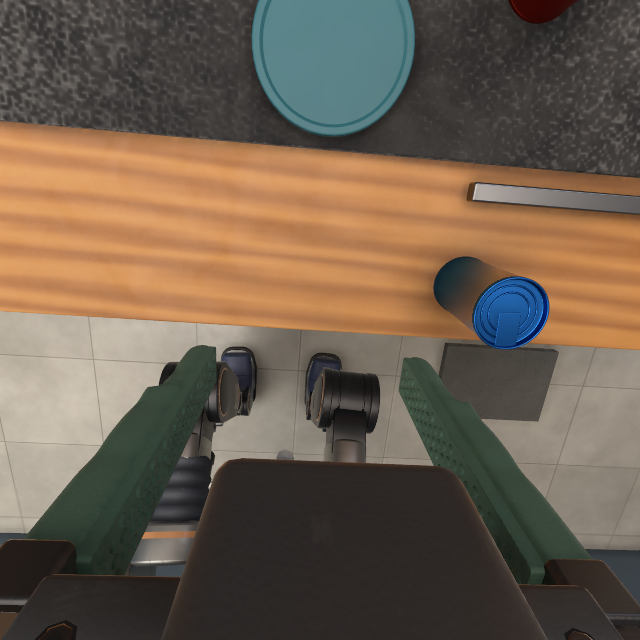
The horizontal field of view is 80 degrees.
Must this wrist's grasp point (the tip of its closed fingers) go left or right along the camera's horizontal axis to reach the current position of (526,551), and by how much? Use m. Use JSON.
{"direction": "right", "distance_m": 0.046}

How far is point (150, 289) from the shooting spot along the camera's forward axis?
0.998 feet

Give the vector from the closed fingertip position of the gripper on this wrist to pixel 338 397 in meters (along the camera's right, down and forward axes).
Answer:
(0.037, 0.115, 0.502)

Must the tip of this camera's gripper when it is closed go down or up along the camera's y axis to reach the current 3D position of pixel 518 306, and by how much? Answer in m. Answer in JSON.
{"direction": "up", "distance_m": 0.030}

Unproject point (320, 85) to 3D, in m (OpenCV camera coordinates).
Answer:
(0.000, -0.154, 0.250)

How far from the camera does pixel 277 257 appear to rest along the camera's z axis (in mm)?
300

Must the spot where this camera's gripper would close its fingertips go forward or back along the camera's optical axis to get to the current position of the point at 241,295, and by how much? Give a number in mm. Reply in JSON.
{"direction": "forward", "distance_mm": 141}

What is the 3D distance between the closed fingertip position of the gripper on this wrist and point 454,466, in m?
0.076

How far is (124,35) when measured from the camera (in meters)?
0.243

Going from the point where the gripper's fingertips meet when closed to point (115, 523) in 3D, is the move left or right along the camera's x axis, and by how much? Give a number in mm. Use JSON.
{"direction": "left", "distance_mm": 37}

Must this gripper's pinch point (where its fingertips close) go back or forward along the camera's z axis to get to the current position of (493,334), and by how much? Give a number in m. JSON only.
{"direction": "forward", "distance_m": 0.078}

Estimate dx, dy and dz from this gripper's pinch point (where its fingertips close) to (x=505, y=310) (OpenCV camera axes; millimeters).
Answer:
(121, -28, 73)

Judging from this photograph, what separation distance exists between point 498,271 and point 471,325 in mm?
40

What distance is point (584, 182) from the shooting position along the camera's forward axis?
290mm

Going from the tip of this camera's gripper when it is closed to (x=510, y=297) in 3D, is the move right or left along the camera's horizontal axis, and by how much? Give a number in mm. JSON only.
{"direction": "right", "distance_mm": 123}

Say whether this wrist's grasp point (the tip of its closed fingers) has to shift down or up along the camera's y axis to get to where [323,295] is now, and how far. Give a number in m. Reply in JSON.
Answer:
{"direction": "up", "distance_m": 0.042}

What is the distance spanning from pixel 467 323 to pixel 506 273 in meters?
0.040

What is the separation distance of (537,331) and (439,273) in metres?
0.088

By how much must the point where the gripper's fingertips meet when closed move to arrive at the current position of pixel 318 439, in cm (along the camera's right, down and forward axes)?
(0.0, 36.4, 106.0)

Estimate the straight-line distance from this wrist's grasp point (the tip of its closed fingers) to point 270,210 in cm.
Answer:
16.3
